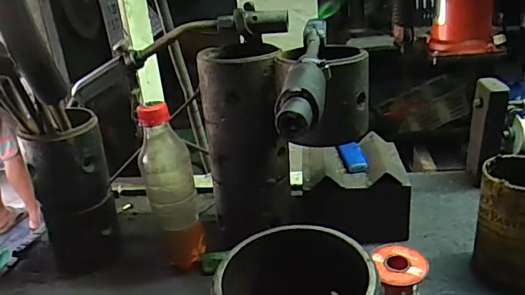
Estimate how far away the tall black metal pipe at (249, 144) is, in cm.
52.2
